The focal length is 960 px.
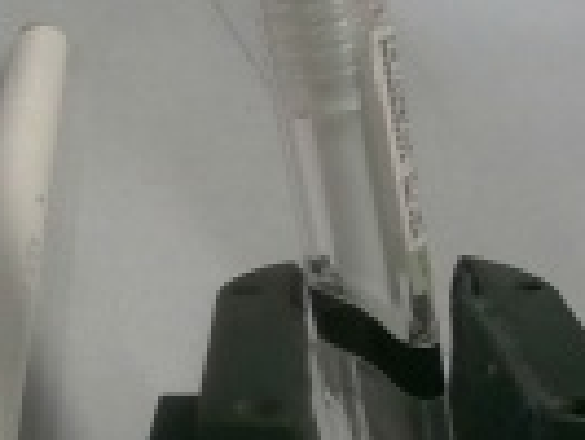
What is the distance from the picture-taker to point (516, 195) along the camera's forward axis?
218 mm

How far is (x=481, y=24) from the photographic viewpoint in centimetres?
25.9

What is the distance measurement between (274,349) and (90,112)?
0.142 m

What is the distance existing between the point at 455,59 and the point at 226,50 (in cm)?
5.8

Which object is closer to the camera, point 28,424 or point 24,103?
point 28,424

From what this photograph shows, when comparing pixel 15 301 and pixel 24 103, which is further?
pixel 24 103

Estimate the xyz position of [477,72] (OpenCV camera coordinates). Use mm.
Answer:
(47, -37, 245)

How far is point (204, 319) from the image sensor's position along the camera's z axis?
0.600ft

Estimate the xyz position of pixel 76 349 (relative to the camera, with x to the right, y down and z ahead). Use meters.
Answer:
(-0.040, 0.024, 0.174)

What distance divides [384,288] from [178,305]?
0.100 metres

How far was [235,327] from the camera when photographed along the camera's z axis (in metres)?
0.090

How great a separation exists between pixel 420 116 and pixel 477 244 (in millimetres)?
40

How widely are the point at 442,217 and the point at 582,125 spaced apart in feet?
0.172

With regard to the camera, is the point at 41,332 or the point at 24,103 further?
the point at 24,103

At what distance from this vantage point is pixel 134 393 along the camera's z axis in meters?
0.170

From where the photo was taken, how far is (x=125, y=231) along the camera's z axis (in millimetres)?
195

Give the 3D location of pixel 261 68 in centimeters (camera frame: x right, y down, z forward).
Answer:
(-0.7, -3.6, 23.4)

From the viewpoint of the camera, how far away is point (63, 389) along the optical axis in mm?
168

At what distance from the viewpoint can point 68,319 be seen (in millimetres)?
178

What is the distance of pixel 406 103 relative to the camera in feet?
0.767

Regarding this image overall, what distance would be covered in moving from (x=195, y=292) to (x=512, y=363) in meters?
0.114
